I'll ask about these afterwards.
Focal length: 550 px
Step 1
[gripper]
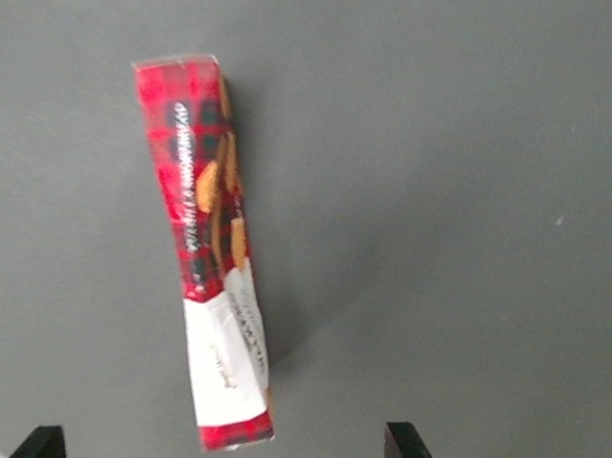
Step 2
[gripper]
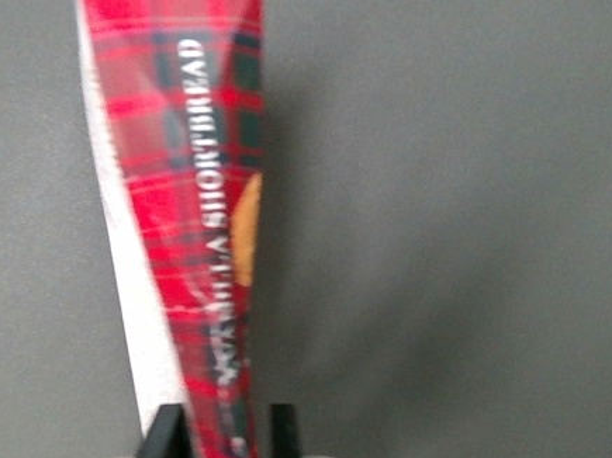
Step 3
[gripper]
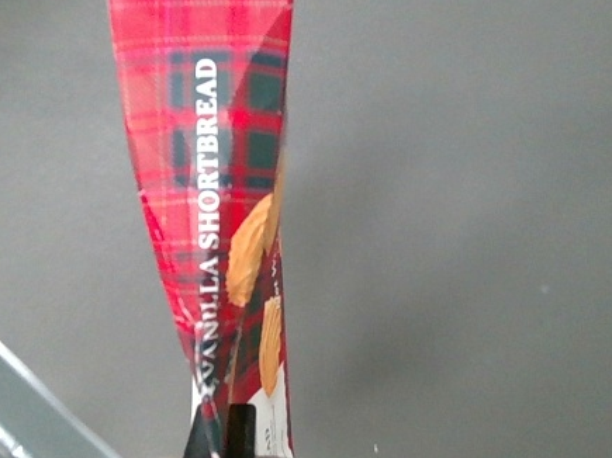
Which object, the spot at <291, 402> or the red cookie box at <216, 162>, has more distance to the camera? the spot at <291, 402>
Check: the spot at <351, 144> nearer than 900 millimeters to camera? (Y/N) Y
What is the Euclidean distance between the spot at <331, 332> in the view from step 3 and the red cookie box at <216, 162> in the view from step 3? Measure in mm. about 392 millimeters
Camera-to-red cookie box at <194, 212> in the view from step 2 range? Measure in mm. about 120 millimeters
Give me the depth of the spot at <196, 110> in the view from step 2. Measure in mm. about 118 millimeters
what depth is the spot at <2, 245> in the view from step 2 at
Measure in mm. about 216 millimeters
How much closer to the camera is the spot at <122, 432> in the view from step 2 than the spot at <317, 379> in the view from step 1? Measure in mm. 187 millimeters
